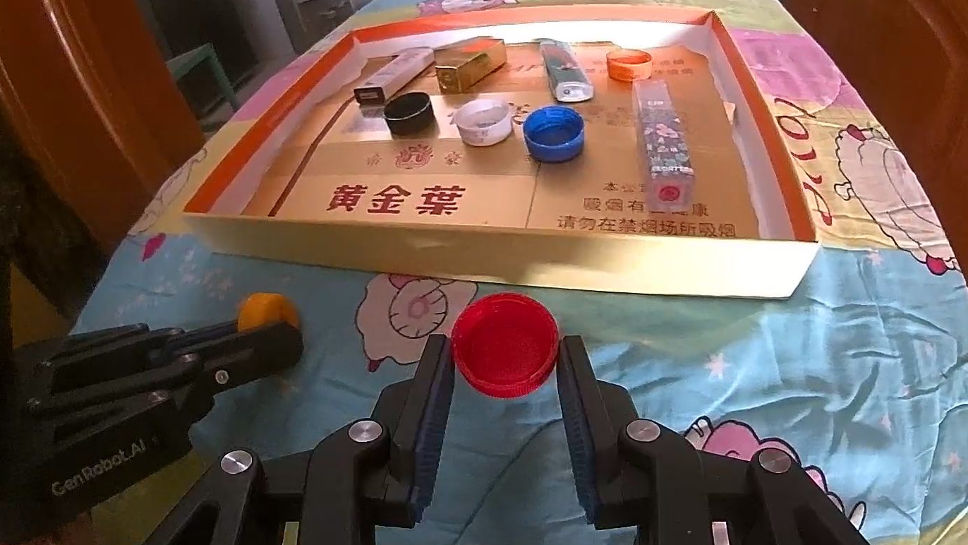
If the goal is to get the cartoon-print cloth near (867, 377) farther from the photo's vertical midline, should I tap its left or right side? left
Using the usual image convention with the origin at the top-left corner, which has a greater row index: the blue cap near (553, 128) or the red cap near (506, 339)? the red cap
